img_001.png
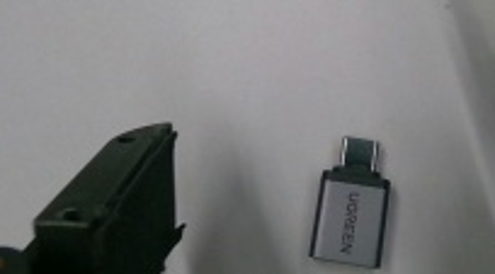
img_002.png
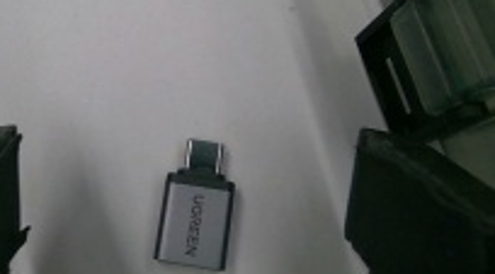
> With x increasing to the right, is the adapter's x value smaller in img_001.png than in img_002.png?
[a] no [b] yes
[a]
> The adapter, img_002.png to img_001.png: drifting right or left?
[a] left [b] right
[b]
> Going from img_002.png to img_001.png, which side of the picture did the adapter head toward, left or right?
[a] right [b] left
[a]
